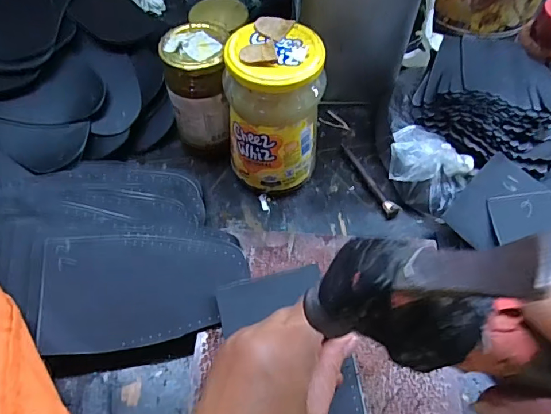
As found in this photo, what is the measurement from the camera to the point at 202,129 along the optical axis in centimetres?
40.7

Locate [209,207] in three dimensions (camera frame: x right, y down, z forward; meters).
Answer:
(-0.060, 0.000, 0.413)

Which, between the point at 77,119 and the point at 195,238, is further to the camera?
the point at 77,119

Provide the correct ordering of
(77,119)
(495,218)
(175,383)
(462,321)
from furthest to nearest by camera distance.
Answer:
(77,119) > (495,218) > (175,383) > (462,321)

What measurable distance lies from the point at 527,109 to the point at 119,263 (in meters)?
0.35

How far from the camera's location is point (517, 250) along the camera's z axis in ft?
0.45

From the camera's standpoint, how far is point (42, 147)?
422 millimetres

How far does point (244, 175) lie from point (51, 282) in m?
0.17

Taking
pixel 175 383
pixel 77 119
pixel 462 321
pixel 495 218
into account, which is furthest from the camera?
pixel 77 119

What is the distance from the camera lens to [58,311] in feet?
1.06

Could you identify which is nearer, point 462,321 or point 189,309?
point 462,321

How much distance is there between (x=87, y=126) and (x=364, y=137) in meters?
0.27

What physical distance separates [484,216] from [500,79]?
122mm

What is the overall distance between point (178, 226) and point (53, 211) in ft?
0.33

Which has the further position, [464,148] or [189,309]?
[464,148]

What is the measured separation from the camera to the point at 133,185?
402 mm

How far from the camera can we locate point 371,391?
30.3 centimetres

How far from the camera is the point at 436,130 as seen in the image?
40.1 cm

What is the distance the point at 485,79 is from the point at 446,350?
0.990 feet

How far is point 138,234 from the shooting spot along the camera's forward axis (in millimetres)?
353

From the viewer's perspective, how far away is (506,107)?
378 millimetres

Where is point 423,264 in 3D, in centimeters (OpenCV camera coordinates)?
(5.1, 2.0, 15.6)

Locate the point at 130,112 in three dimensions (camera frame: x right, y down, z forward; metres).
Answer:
(-0.142, -0.092, 0.443)
